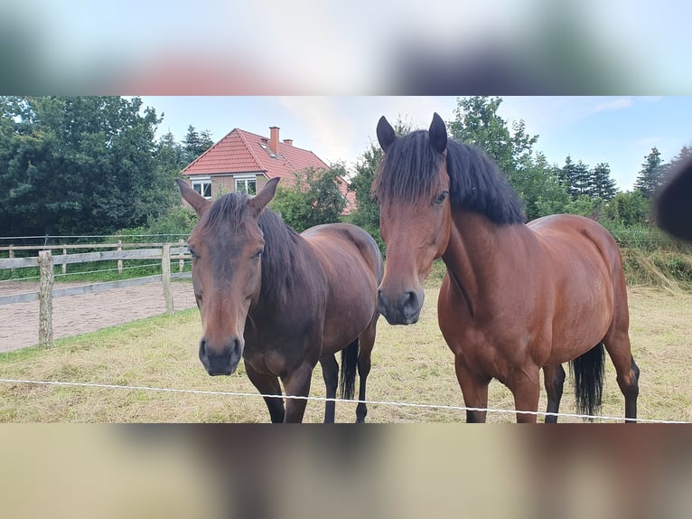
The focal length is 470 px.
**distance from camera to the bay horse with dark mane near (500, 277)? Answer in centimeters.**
251.7 cm

